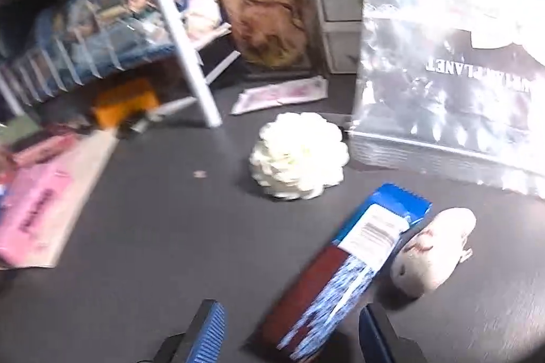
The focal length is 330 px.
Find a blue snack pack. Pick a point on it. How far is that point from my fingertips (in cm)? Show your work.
Where the fingertips would meet: pixel (289, 316), depth: about 12.9 cm
Blue snack pack: pixel (341, 273), depth: about 14.3 cm
Ahead = object depth - fingertip depth = 14.3 - 12.9 = 1.4 cm
Right of the fingertips: about 2.3 cm
Down from the fingertips: about -1.5 cm
Distance = sqrt(ahead^2 + right^2 + down^2) = sqrt(1.4^2 + 2.3^2 + (-1.5)^2) = 3.1 cm
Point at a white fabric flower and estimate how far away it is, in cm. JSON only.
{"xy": [299, 162], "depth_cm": 17.9}
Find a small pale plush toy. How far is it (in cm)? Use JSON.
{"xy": [432, 258], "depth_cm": 12.5}
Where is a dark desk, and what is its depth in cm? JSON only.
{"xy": [160, 268], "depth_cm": 18.8}
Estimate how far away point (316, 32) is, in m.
0.267
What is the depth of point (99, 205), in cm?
24.9
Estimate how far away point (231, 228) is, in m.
0.196
